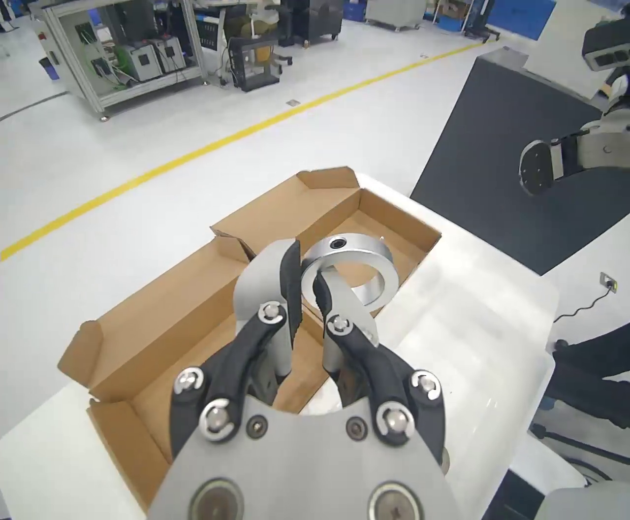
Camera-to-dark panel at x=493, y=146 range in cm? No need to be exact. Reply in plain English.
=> 90 cm or so.
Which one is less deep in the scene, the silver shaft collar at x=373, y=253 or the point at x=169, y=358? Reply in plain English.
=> The silver shaft collar at x=373, y=253, I think.
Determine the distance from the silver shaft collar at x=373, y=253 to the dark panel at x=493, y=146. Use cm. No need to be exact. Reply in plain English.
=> Straight line: 116 cm.
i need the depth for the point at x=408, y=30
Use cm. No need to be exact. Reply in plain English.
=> Approximately 451 cm.
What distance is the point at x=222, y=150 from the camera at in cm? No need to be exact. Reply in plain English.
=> 192 cm or so.
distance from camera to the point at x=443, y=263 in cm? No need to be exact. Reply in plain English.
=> About 53 cm from the camera.
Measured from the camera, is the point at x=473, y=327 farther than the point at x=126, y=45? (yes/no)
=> no
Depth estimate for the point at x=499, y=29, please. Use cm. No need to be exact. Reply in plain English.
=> Roughly 423 cm.
